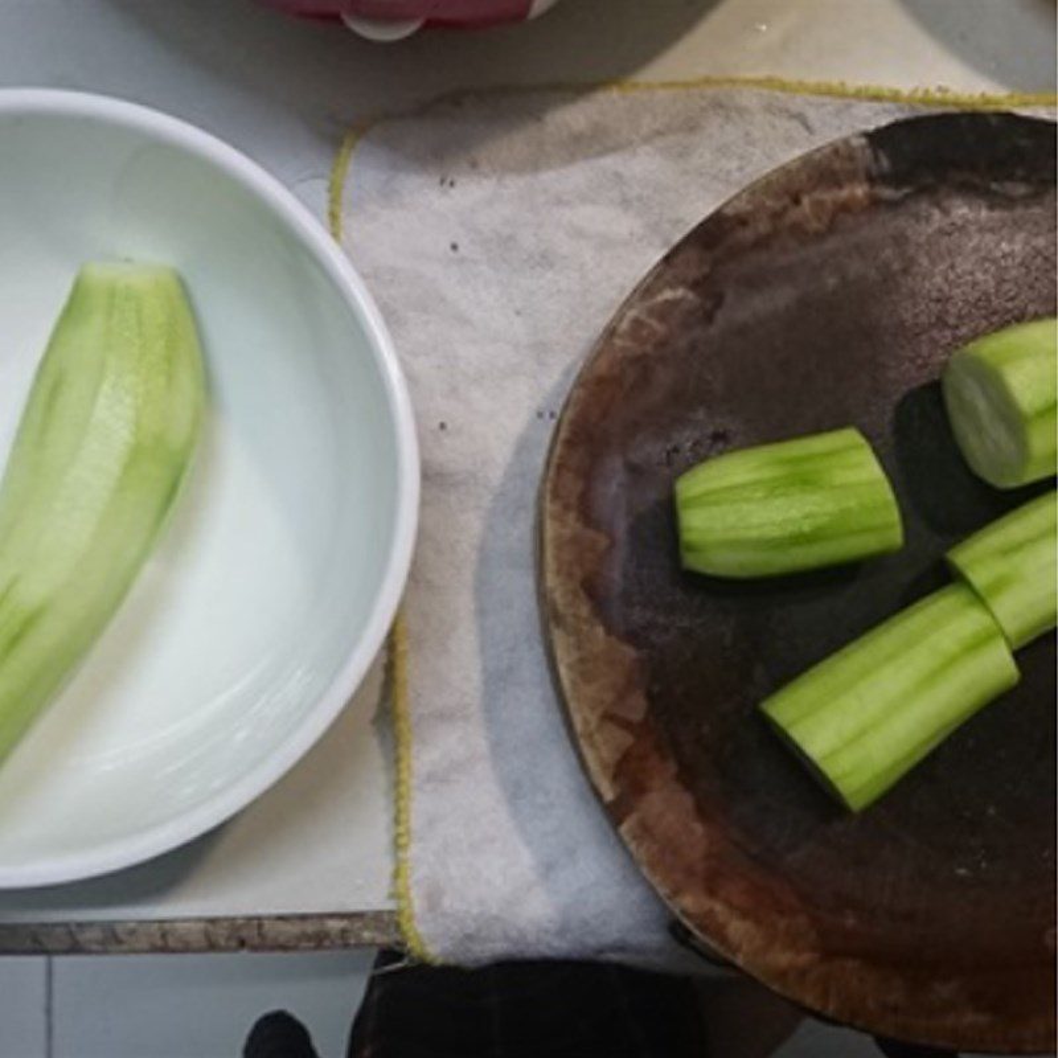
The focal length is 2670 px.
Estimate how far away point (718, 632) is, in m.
0.92
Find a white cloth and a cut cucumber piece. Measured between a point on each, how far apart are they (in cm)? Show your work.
White cloth: at (488, 406), depth ≈ 96.5 cm
Cut cucumber piece: at (895, 693), depth ≈ 89.7 cm
Difference across the image ≈ 17.0 cm
Depth difference = 96.5 - 89.7 = 6.8 cm
Total distance = sqrt(difference across the image^2 + depth difference^2) = sqrt(17.0^2 + 6.8^2) = 18.3 cm
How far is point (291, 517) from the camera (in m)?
0.94
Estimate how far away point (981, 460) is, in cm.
93.7
